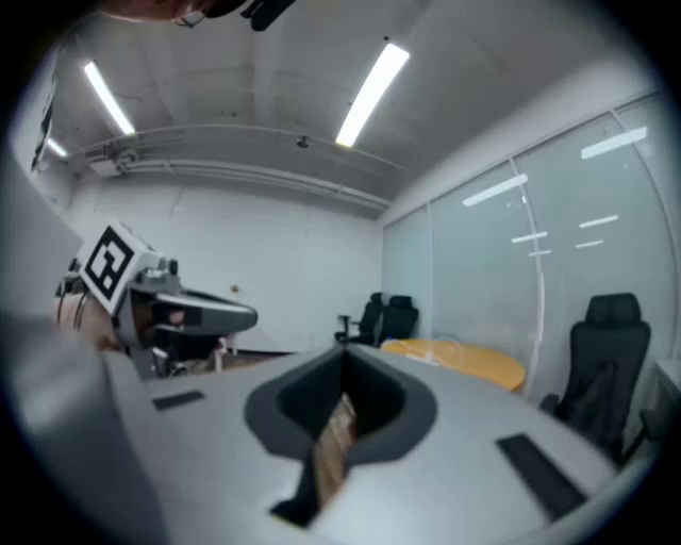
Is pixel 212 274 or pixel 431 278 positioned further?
pixel 212 274

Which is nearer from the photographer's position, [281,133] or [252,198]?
[281,133]

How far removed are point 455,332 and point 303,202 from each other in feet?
9.406

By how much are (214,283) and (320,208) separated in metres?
2.171

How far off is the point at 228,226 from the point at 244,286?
1.026 meters

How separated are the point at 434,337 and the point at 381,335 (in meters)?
0.700

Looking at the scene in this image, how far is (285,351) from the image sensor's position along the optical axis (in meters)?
2.328

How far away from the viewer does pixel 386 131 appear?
77.75 inches

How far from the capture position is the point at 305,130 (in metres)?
1.901

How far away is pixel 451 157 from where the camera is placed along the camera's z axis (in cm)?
147.3

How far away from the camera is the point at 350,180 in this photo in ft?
9.081

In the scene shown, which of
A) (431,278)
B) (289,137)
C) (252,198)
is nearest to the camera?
(431,278)

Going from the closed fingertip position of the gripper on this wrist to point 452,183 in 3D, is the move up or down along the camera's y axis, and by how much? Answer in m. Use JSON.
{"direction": "up", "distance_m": 1.012}

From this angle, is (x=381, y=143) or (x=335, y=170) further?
(x=335, y=170)

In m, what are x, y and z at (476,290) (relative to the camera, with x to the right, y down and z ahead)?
(1.196, 0.203, 1.208)

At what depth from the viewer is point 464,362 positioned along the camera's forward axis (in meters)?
0.791

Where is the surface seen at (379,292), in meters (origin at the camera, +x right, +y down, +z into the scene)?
(0.621, 0.435, 2.792)

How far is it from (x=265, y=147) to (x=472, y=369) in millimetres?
3698

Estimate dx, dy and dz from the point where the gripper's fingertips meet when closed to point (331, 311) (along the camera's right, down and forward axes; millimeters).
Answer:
(-210, 678, 2514)

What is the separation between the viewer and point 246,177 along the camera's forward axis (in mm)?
2007

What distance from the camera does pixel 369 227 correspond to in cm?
299.0

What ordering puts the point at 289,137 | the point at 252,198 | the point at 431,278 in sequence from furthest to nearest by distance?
the point at 252,198 → the point at 289,137 → the point at 431,278

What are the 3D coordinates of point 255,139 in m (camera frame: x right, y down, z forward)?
(-1.377, -1.989, 1.907)

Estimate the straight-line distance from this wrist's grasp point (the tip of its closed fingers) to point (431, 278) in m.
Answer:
1.938

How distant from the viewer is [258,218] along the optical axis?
94.08 inches

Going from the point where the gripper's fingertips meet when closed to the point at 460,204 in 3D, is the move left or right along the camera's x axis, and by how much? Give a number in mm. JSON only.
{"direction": "right", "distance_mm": 1233}

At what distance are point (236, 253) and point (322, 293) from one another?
1529 millimetres
